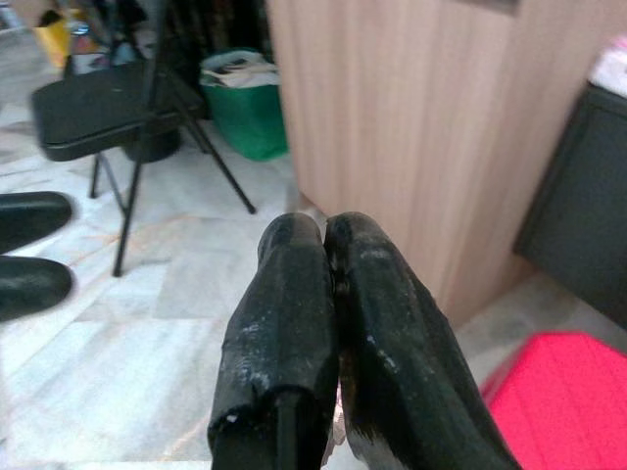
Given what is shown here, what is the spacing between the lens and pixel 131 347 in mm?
849

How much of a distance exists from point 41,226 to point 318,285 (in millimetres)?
173

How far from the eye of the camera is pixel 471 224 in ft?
1.977

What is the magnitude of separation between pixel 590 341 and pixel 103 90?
3.593 feet

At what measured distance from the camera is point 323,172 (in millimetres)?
894

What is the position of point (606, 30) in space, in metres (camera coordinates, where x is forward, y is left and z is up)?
(0.464, -0.352, 0.238)

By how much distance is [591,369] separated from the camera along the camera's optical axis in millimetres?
387

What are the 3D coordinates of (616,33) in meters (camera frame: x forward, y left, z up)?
(0.478, -0.375, 0.242)

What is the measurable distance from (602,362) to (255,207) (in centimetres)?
85.2

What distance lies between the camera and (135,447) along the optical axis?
72.3 cm

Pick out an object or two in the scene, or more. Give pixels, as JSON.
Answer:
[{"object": "keys", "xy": [338, 422]}]

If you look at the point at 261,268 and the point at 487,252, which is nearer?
the point at 261,268

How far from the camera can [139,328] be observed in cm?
87.6

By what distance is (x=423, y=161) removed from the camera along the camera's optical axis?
23.52 inches

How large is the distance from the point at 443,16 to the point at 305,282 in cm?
50.2

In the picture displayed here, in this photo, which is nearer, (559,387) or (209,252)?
(559,387)

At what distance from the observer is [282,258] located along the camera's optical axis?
0.067 metres

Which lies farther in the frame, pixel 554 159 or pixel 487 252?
pixel 487 252
